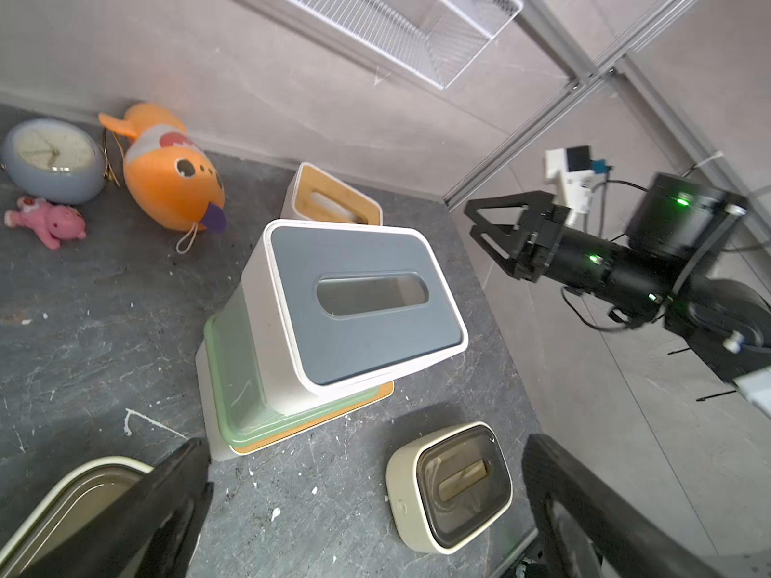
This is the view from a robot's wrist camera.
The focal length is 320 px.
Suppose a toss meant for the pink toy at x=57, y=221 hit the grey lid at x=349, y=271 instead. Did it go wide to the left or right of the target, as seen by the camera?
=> right
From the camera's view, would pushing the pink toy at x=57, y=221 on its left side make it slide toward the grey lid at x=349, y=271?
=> yes
